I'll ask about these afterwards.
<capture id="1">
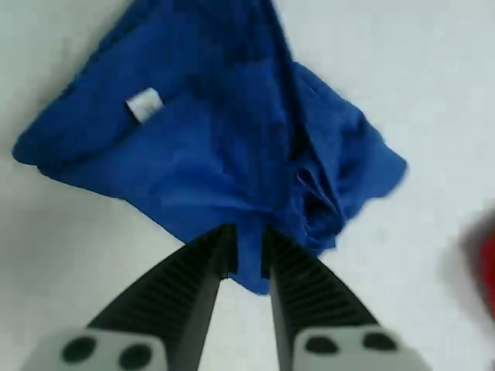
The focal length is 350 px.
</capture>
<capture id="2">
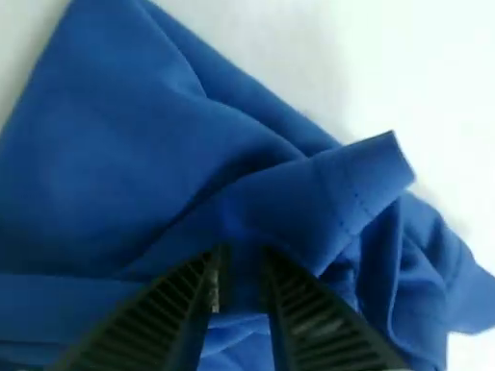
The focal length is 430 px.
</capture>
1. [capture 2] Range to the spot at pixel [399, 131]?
15 cm
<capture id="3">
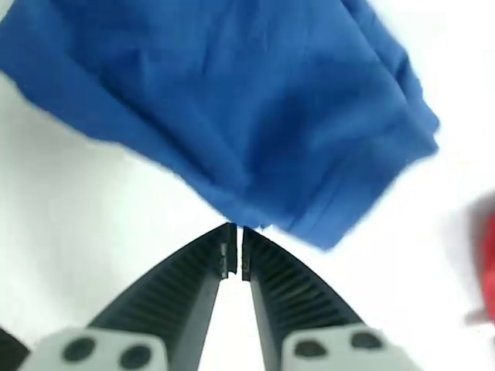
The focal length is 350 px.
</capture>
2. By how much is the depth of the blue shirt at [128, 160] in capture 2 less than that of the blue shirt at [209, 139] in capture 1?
7 cm
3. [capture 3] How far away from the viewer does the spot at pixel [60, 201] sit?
21 cm
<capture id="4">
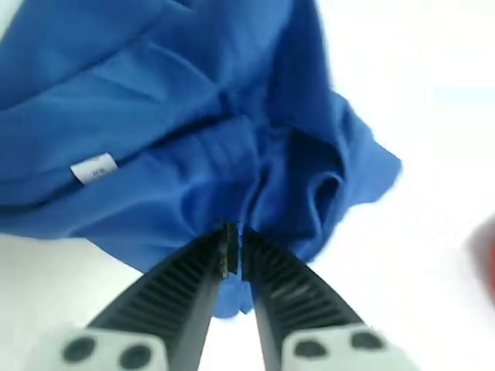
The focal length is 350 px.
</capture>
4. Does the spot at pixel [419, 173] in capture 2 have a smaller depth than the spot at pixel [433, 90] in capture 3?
yes
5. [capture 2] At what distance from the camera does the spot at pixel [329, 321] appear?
10 cm
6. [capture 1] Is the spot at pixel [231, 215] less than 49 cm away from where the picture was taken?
yes
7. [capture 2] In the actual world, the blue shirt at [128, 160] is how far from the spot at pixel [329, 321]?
8 cm
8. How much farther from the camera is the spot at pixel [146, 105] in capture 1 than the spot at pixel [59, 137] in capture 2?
7 cm
